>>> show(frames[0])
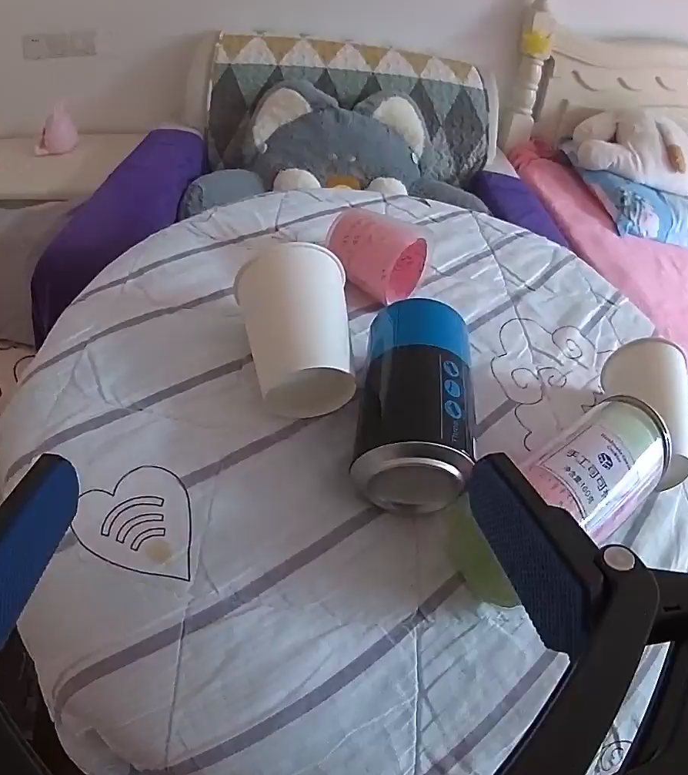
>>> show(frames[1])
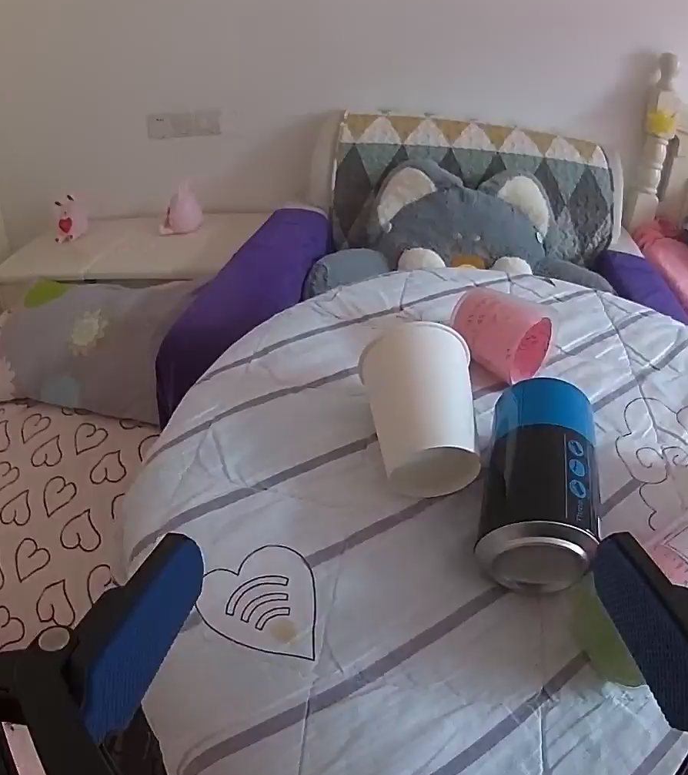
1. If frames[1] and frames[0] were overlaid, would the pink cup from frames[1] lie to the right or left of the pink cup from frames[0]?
right
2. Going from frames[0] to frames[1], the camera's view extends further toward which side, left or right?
left
